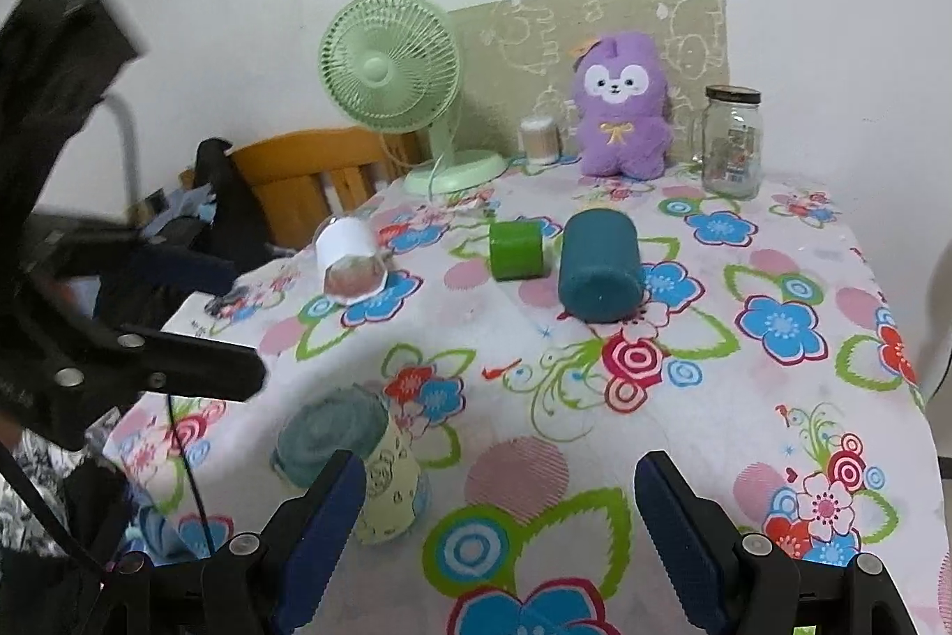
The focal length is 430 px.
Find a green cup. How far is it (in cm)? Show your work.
Location: (517, 250)
Edge pixels: (515, 220), (519, 280)
Size in pixels = √((519 − 515)² + (280 − 220)²) = 60 px
True size ≈ 5.3 cm
Depth = focal length × true size ÷ size in pixels = 430 × 5.3 ÷ 60 = 38.0 cm
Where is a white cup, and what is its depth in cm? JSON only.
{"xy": [346, 260], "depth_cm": 37.9}
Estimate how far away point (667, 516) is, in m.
0.091
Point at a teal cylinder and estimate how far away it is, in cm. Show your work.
Location: (600, 274)
Edge pixels: (559, 266), (641, 266)
Size in pixels = 641 − 559 = 82 px
True size ≈ 6.1 cm
Depth = focal length × true size ÷ size in pixels = 430 × 6.1 ÷ 82 = 32.0 cm
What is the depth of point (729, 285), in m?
0.336
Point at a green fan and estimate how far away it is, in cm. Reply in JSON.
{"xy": [391, 72], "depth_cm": 46.9}
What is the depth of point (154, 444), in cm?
30.0
